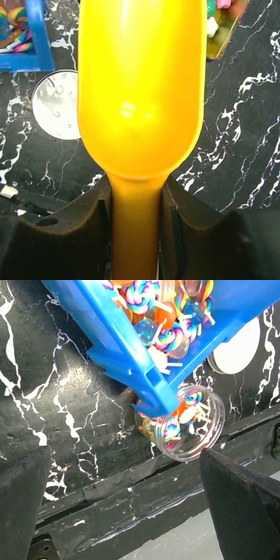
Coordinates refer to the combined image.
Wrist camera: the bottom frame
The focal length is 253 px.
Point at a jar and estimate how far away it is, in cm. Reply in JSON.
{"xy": [188, 423], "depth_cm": 30.9}
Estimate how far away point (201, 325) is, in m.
0.263
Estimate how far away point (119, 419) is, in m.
0.292
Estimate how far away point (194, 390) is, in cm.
26.0
